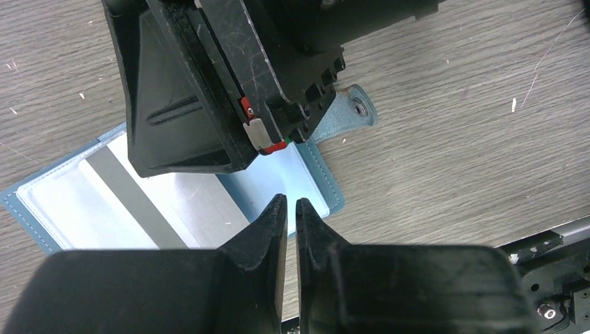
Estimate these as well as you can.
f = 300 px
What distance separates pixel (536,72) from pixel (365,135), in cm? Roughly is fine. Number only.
11
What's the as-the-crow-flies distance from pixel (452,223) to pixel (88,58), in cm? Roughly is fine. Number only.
24
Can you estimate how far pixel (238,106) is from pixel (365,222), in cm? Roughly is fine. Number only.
13
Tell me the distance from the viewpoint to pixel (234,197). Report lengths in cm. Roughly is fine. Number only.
16
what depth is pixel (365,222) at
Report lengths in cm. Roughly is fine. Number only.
19
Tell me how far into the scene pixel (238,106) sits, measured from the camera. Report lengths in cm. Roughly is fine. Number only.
9
